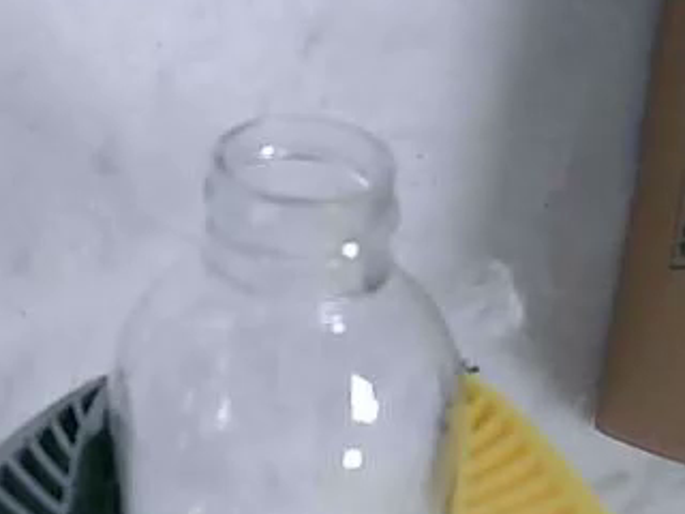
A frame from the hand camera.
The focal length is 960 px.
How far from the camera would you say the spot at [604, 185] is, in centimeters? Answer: 20.2 cm.
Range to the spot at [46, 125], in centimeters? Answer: 18.5 cm.
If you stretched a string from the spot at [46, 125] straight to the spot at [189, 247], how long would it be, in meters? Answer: 0.037 m.
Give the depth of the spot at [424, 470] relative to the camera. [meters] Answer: 0.118 m.
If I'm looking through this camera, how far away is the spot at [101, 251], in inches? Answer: 7.3 in.
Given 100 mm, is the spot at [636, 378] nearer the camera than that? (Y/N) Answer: N.
